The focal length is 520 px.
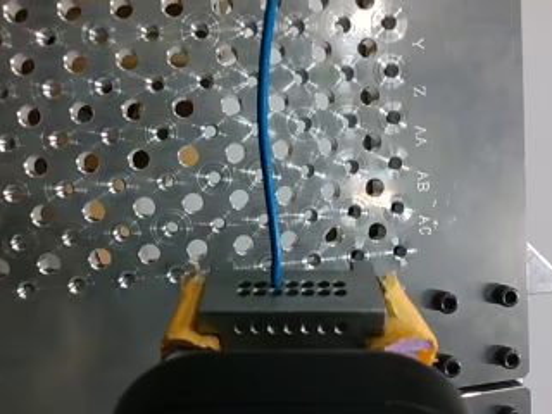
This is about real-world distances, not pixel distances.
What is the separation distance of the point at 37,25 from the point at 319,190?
13.1cm

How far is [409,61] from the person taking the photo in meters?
0.228

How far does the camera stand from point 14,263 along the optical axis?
213 millimetres

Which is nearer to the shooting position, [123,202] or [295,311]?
[295,311]

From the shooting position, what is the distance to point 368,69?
0.742ft

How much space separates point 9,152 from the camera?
210 mm

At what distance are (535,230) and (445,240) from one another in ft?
0.189

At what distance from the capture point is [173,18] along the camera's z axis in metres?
0.214

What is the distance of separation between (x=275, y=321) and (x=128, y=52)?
0.151 metres

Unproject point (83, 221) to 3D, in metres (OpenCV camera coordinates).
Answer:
(-0.079, 0.006, 0.215)

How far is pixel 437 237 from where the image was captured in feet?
0.774

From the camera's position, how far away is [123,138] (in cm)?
21.5

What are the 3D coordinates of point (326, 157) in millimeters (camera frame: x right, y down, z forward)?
(22, -21, 227)

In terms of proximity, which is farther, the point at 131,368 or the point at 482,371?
the point at 482,371

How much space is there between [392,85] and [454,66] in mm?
30

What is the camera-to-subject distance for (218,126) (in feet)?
0.720

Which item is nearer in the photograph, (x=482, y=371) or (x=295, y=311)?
(x=295, y=311)

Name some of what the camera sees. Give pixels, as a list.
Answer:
- dark grey connector [292,306]
- blue cable [268,145]
